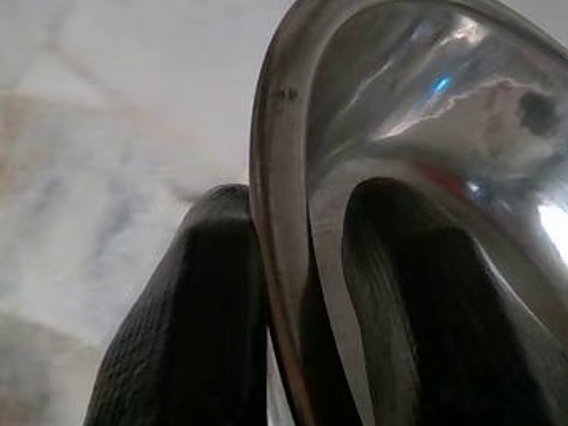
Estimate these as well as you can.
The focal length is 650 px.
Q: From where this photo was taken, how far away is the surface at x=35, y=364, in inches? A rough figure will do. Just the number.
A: 38
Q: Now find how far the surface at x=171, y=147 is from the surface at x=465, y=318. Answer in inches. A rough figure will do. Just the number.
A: 31
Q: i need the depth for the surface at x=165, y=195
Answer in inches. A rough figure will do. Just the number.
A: 33
